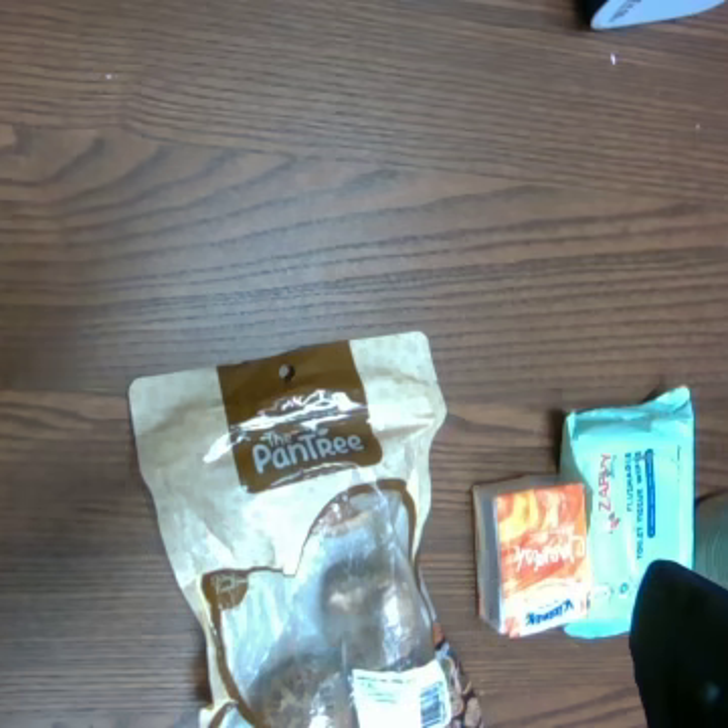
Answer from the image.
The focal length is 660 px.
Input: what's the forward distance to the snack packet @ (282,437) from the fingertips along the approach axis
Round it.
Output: Roughly 19 cm.
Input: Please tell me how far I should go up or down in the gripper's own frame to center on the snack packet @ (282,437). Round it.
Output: 9 cm down.
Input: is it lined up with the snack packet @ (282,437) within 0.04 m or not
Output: Nope.
